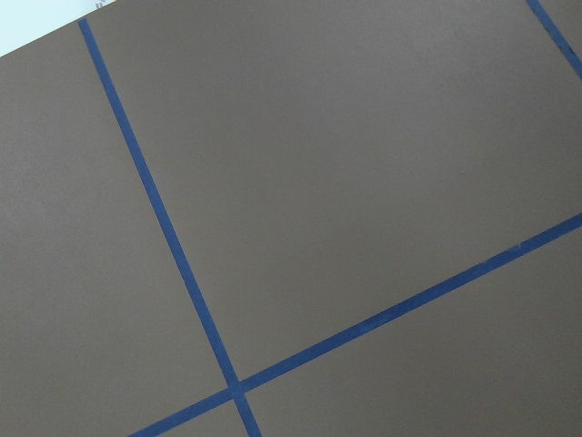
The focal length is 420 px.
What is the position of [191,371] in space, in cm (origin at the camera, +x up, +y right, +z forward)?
(-12.8, -8.5, 35.8)

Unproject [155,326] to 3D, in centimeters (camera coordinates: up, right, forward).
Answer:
(-9.2, -11.8, 36.8)

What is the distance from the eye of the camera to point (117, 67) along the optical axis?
421mm

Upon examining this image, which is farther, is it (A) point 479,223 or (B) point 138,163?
(B) point 138,163

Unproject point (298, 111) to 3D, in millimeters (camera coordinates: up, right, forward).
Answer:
(102, 7, 396)

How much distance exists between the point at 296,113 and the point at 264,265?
0.475ft

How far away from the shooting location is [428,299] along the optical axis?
35.3cm

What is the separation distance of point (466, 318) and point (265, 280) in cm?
17.1

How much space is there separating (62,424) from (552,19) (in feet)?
1.87

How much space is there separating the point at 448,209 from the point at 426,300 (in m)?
0.08

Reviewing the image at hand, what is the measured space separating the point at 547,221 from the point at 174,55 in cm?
37.6

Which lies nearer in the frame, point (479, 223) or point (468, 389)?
point (468, 389)

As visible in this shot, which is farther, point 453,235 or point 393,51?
point 393,51

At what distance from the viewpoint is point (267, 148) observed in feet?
1.28

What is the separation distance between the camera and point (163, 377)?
0.36 meters

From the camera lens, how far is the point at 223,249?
377mm

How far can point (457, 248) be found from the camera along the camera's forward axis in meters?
0.36

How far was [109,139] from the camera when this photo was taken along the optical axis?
40.6cm

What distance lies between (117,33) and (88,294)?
10.30 inches

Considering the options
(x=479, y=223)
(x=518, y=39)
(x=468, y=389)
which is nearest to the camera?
(x=468, y=389)

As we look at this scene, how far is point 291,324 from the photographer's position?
0.36 m

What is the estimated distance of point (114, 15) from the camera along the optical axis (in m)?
0.43

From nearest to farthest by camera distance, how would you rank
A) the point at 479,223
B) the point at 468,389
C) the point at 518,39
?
the point at 468,389, the point at 479,223, the point at 518,39
